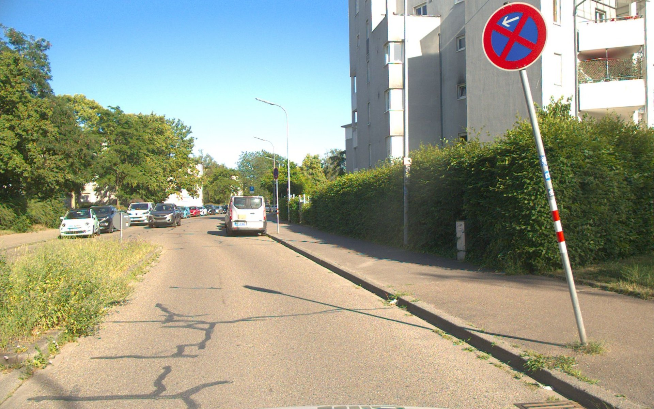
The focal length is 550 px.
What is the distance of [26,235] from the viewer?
30.6 meters

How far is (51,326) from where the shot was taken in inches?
246

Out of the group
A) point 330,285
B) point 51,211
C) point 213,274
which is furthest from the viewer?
point 51,211

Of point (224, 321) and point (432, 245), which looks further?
point (432, 245)

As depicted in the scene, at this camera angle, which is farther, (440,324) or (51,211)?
(51,211)

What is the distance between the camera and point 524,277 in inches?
376

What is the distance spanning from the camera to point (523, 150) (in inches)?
413

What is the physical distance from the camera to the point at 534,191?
392 inches

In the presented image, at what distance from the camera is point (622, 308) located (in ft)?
22.2

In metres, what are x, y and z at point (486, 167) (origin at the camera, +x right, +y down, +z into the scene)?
(3.31, -0.70, 11.82)

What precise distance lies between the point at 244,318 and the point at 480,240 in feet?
21.6

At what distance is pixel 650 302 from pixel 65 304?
720cm

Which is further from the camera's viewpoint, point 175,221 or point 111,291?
point 175,221

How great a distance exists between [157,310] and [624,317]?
617cm

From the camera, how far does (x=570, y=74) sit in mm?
26533

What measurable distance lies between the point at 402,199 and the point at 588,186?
7.57m

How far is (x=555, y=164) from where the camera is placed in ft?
32.5

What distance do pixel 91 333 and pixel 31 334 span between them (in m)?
0.83

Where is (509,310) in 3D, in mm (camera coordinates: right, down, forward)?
(2255, 1332, 7024)

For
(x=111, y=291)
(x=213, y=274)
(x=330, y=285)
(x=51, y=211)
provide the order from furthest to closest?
(x=51, y=211), (x=213, y=274), (x=330, y=285), (x=111, y=291)

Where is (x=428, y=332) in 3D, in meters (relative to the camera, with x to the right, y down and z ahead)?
(1.15, 1.50, 6.58)

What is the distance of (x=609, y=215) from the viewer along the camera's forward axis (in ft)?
33.1

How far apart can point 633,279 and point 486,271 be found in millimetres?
2920
